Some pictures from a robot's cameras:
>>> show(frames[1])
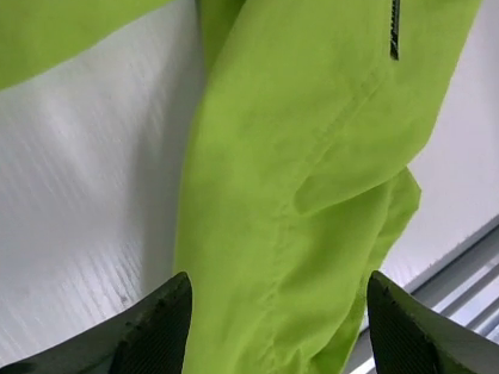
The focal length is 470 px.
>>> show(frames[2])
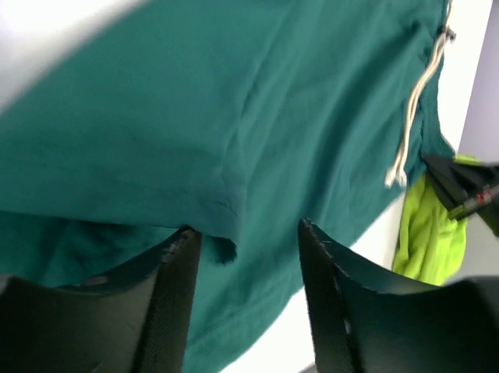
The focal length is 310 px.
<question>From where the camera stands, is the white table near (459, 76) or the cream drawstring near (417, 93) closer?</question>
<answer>the cream drawstring</answer>
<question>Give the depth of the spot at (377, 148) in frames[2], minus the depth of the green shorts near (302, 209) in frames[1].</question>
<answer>3.4 inches</answer>
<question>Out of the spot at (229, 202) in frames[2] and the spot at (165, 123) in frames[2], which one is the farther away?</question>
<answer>the spot at (229, 202) in frames[2]</answer>
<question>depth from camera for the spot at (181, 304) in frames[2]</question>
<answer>4.2 inches</answer>
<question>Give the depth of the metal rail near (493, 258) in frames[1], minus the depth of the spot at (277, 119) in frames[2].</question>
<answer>5.8 inches</answer>
